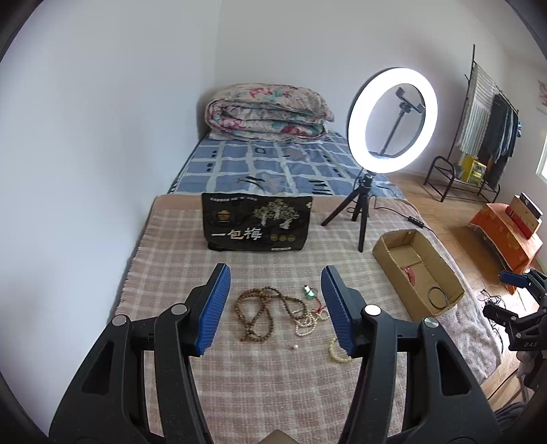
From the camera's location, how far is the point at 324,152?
3.755ft

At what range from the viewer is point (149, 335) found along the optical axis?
6.1cm

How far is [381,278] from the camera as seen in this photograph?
457 millimetres

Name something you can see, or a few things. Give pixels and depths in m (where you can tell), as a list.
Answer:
- open cardboard box [383, 248]: 0.470 m
- dark ring [437, 295]
- white pearl strand [309, 320]
- cream bead bracelet [336, 351]
- black snack bag [255, 221]: 0.461 m
- tripod [364, 200]: 0.502 m

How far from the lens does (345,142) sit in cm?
140.5

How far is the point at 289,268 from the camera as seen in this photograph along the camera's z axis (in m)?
0.467

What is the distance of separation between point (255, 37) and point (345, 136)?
1.121 meters

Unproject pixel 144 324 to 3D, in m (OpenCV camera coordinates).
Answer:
(-0.053, 0.045, 0.066)

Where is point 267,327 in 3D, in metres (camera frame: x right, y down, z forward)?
(-0.011, 0.207, 0.349)

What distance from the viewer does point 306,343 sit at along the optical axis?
1.080 ft

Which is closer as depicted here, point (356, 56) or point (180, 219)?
point (180, 219)

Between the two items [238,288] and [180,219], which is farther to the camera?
[180,219]

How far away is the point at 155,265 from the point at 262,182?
0.489m

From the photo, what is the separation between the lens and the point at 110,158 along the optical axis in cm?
32.9

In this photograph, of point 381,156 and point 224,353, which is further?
point 381,156

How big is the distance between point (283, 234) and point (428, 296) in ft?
1.354

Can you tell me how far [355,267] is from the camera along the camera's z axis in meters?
0.481

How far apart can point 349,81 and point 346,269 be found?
5.197 ft
